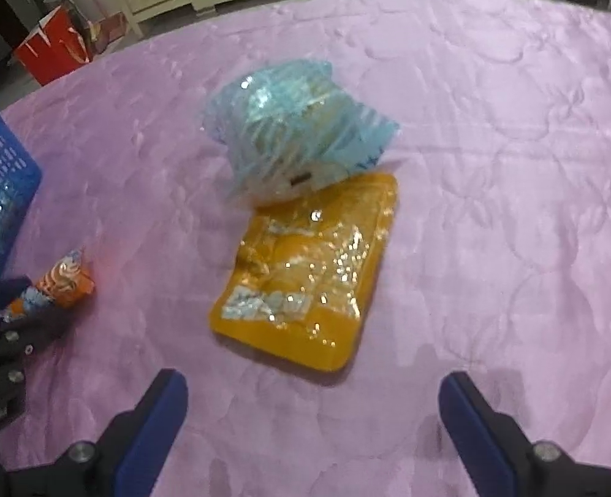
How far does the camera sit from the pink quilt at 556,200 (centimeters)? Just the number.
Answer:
14.4
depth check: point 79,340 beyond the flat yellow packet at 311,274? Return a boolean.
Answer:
true
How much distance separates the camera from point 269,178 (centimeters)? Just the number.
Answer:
15.9
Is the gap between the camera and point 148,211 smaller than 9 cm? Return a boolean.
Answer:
false
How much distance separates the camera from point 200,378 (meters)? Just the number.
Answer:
0.146
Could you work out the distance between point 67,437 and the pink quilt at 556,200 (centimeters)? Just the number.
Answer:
26.4
